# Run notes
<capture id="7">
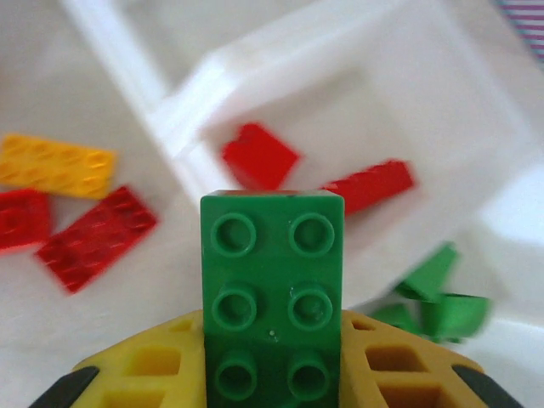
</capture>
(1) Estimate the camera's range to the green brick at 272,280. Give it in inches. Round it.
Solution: ~3 inches.
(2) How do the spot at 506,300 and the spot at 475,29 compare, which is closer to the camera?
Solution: The spot at 506,300.
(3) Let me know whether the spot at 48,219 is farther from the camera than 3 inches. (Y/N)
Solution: Y.
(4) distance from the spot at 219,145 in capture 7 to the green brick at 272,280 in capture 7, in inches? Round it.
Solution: ~6 inches.
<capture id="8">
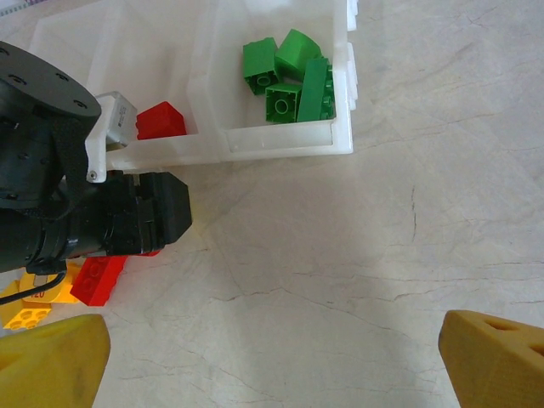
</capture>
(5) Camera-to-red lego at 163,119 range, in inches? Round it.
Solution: ~13 inches.
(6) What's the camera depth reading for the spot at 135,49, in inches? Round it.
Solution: ~14 inches.
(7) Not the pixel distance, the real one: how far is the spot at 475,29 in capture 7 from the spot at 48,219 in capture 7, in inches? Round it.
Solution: ~15 inches.
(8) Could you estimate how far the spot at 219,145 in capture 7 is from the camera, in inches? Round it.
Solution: ~8 inches.
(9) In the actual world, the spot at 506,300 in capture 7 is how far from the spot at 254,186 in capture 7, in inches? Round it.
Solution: ~9 inches.
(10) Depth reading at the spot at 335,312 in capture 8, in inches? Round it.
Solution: ~10 inches.
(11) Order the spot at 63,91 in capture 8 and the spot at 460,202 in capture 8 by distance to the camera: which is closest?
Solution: The spot at 63,91 in capture 8.
